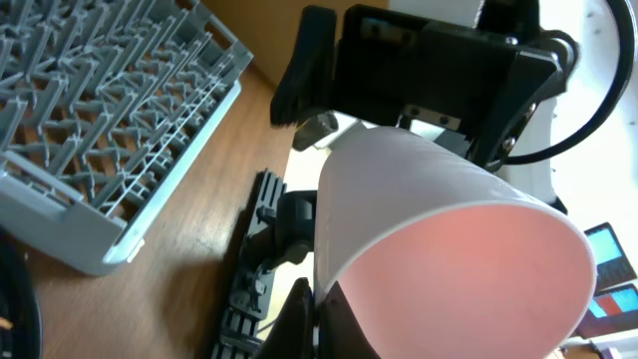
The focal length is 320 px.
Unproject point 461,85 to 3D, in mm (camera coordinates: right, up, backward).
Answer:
(82, 56, -188)

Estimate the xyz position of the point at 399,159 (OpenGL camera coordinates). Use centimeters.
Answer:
(2.7, 0.7, -11.1)

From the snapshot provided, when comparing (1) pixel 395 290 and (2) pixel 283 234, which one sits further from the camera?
(2) pixel 283 234

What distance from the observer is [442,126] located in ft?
0.680

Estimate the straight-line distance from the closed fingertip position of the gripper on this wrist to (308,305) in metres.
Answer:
0.021

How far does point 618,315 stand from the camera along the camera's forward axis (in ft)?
5.826

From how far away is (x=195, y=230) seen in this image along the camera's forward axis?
0.487 metres

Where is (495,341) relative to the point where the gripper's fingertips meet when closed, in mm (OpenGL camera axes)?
(69, -29, -29)

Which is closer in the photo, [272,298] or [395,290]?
[395,290]

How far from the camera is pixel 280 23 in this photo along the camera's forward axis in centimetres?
71.7

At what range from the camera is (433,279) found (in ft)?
0.467

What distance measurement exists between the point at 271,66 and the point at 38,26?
1.692 ft

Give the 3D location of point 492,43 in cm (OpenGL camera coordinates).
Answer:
(9.0, 7.2, -16.7)

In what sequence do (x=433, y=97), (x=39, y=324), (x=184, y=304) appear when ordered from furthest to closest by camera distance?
(x=184, y=304), (x=39, y=324), (x=433, y=97)

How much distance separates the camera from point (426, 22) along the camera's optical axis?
188 mm

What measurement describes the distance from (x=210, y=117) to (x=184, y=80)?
0.094 meters

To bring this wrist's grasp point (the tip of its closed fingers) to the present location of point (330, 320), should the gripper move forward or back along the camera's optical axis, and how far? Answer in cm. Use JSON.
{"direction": "back", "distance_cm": 2.8}

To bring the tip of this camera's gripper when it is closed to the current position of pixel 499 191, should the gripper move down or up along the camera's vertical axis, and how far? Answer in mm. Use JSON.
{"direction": "up", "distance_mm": 31}

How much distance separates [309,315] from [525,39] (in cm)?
27.5

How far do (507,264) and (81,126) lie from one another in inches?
19.17

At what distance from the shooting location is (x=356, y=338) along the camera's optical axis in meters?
0.061

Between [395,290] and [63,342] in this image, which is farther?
[63,342]

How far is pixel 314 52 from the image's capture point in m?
0.176

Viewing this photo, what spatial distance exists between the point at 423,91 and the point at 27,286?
0.380 metres

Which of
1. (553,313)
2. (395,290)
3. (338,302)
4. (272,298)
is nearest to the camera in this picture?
(338,302)

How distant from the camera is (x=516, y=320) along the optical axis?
0.404ft

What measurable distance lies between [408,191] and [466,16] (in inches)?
7.80
